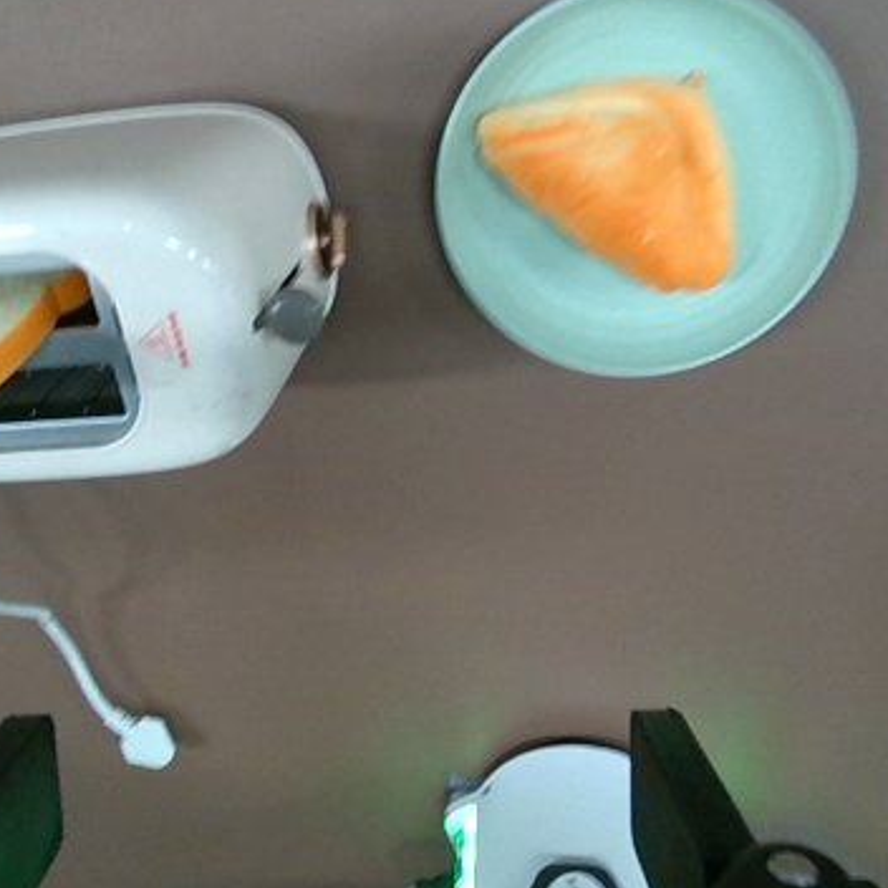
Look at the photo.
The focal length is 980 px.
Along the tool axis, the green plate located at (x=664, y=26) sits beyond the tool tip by 0.33 m.
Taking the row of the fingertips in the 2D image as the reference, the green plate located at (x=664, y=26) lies above it.
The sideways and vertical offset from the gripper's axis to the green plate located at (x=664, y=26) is 0.13 m to the right and 0.17 m up.
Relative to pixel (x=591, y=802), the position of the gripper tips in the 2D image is higher.
